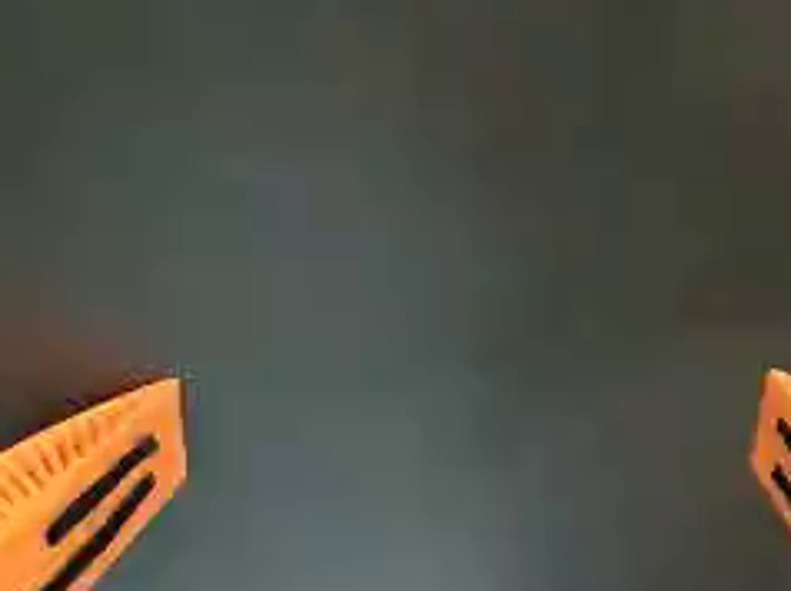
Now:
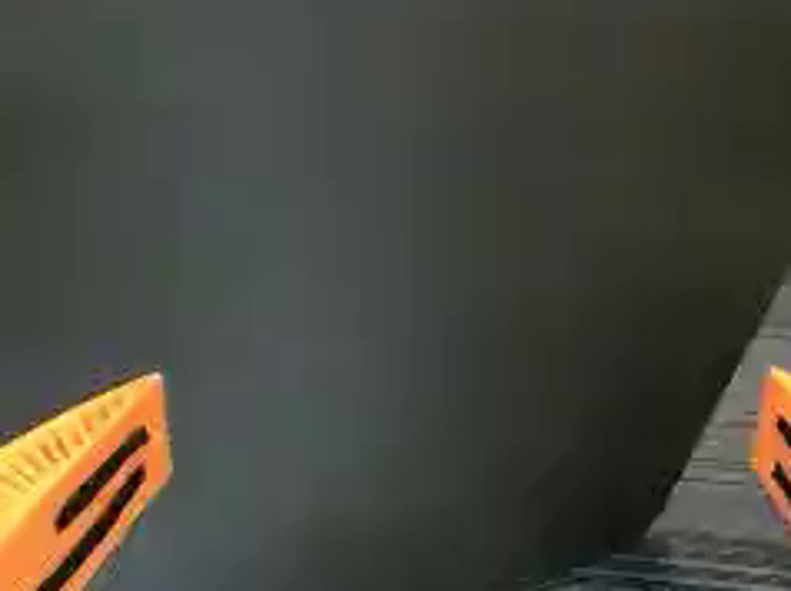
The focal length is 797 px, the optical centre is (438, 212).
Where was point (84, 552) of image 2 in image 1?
on the gripper
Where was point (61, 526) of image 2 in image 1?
on the gripper
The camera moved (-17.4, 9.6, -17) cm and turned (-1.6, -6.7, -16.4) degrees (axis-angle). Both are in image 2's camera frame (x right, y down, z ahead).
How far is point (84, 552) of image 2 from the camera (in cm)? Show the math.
Same point in image 1: it moves with the camera, so can't triangulate
Depth by eye ≈ 15.7 cm
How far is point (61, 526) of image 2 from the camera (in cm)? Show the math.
Same point in image 1: it moves with the camera, so can't triangulate
Depth by eye ≈ 14.6 cm
